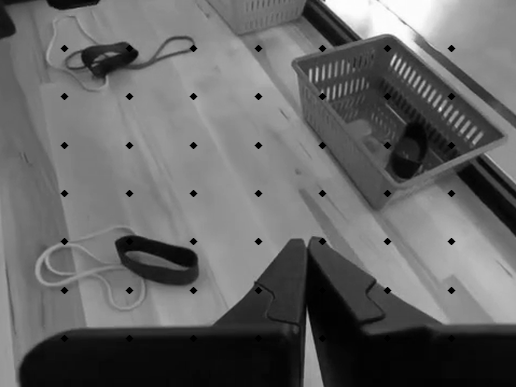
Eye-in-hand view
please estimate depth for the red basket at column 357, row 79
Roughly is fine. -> It's about 14 inches away.
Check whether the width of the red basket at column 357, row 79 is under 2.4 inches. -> no
